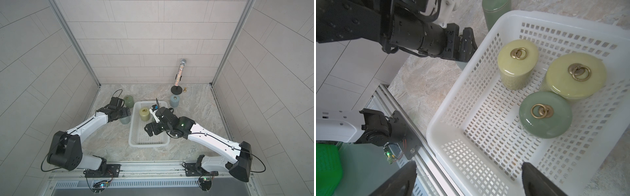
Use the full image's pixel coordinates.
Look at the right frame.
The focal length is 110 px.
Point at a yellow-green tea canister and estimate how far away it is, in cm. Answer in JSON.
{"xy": [517, 64], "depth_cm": 22.8}
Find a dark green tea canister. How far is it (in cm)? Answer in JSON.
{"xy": [545, 115], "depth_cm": 18.7}
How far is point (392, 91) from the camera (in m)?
0.534
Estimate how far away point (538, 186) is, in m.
0.073
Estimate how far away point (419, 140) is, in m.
0.393
